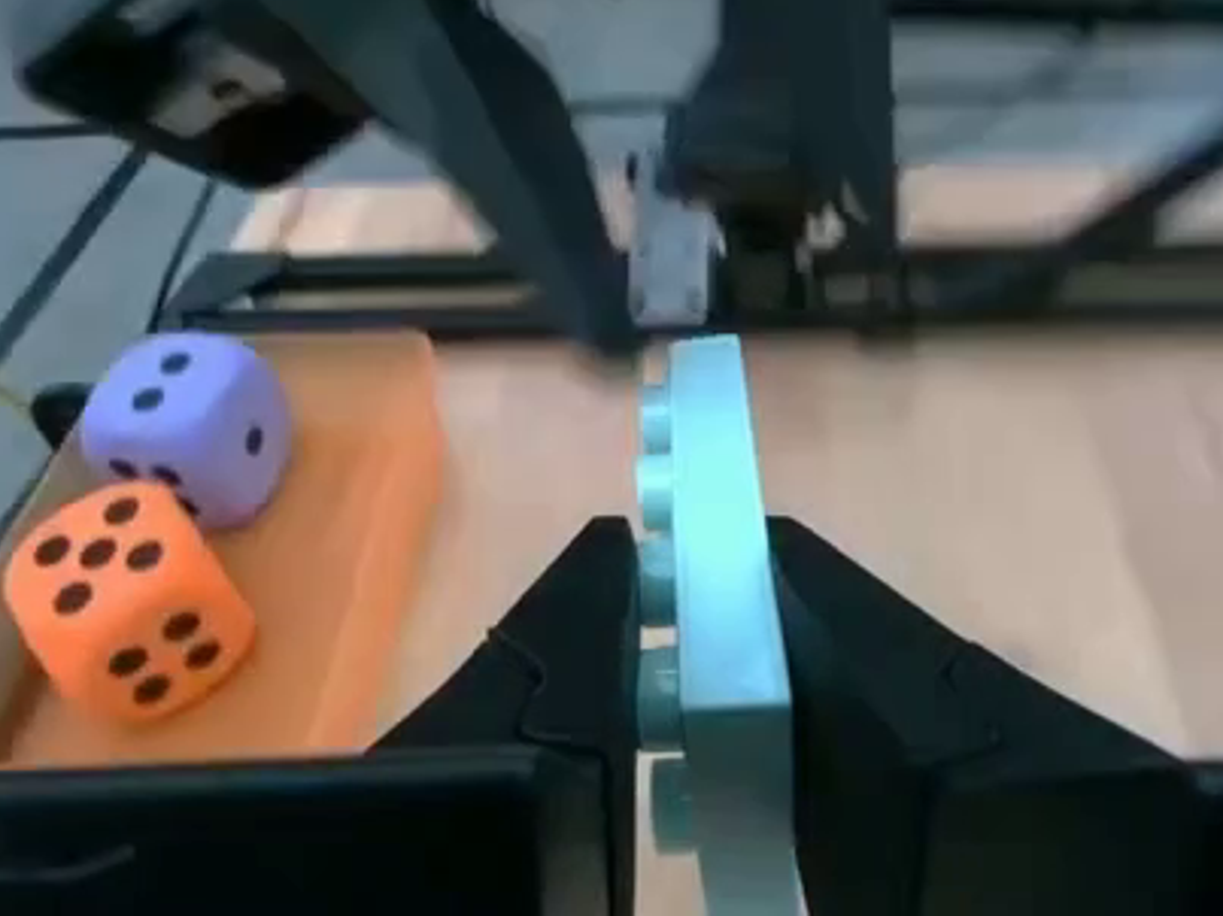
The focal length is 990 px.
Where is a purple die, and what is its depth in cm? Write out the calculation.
Location: (186, 417)
Edge pixels: (105, 377), (282, 463)
Apparent size = sqrt((282 - 105)^2 + (463 - 377)^2) = 197 px
Actual size ≈ 10.1 cm
Distance from the camera = focal length * actual size / apparent size = 990 * 10.1 / 197 = 50.8 cm
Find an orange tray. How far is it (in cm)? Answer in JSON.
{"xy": [323, 562], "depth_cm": 51.9}
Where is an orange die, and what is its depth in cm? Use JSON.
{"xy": [125, 602], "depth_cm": 41.6}
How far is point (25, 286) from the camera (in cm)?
218.6
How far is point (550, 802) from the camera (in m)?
0.043
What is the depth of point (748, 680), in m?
0.082
